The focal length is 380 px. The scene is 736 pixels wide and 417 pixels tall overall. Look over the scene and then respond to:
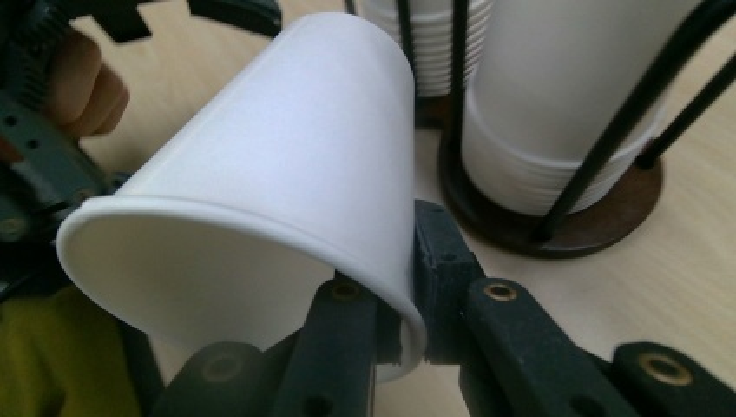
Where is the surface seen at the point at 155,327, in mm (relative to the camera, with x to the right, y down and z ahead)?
(-57, 32, 101)

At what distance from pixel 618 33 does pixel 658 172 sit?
0.114 meters

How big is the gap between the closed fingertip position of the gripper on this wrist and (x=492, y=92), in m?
0.072

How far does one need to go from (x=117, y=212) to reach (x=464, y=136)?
0.157m

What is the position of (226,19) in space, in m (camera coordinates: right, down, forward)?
(-0.061, -0.081, 0.161)

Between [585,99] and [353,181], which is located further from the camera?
[585,99]

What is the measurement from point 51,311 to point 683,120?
0.315 m

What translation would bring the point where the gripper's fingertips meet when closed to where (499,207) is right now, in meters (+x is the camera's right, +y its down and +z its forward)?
(0.056, -0.007, 0.075)

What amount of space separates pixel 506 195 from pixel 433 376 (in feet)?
0.288

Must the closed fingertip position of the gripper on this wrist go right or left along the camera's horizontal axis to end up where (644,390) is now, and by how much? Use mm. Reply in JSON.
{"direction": "right", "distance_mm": 28}

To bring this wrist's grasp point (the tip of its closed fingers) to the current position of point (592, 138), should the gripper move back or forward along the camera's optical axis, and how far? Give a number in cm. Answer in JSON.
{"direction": "forward", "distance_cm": 1.8}

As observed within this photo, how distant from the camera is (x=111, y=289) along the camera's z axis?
8.9 cm

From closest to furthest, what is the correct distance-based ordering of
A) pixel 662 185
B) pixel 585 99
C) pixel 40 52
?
pixel 585 99 < pixel 40 52 < pixel 662 185

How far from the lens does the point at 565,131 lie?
0.431 feet

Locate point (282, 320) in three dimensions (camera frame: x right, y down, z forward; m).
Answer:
(-0.030, 0.040, 0.134)

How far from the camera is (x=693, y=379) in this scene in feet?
0.166

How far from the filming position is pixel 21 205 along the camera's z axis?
12.4 cm

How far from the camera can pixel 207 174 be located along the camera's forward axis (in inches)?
2.55

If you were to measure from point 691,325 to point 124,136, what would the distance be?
1.136ft

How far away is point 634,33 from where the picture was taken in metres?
0.100

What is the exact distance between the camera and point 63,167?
124 mm

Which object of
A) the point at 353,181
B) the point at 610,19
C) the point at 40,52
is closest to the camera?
the point at 353,181

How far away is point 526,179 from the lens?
15.7 centimetres

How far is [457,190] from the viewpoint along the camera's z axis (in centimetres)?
19.6

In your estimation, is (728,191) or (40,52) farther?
(728,191)

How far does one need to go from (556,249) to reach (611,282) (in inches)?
1.18

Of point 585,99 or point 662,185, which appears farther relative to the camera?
point 662,185
